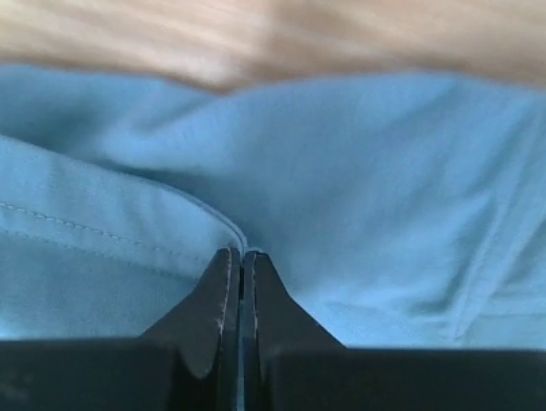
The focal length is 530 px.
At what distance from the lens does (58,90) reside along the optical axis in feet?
0.508

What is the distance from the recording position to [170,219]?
152 mm

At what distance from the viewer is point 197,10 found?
0.152m

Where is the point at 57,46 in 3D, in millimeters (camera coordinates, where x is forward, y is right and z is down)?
(158, -66, -48)

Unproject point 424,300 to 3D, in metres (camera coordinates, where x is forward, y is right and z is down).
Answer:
(0.157, 0.044, 0.028)

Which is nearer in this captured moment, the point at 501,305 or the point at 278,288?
the point at 278,288

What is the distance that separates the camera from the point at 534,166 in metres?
0.140

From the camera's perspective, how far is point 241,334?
87 millimetres

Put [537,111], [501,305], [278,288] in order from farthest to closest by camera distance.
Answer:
1. [501,305]
2. [537,111]
3. [278,288]

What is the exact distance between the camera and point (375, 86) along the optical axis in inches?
5.70

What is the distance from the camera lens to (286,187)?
6.07 inches

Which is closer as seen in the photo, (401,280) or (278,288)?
(278,288)

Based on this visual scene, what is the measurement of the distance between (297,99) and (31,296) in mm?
94

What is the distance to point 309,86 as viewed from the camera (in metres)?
0.146

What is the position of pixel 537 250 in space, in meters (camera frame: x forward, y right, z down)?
(0.159, 0.078, 0.013)

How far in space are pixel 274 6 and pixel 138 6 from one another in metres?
0.040

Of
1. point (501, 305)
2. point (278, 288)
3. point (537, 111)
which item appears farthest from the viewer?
point (501, 305)

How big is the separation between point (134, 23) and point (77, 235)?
2.53 inches

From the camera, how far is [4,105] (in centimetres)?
15.3

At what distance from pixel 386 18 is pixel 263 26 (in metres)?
0.035

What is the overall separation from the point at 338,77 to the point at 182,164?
5.0 cm

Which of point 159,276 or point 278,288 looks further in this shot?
point 159,276

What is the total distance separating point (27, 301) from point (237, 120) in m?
0.079
